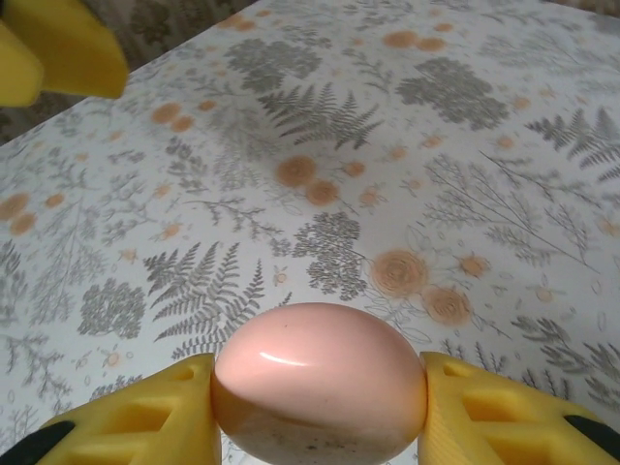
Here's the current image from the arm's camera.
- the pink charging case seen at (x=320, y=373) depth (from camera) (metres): 0.069
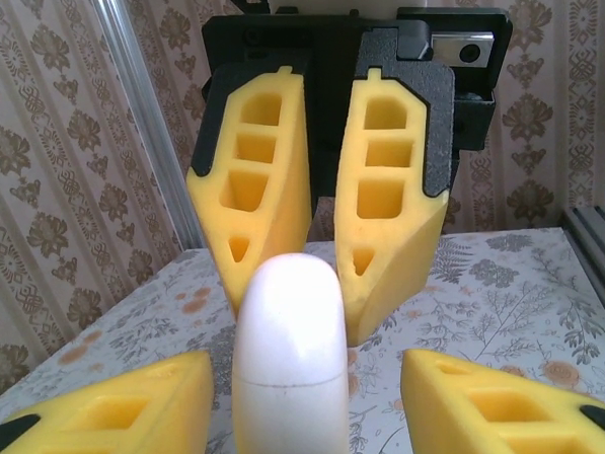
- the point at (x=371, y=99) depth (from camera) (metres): 0.101
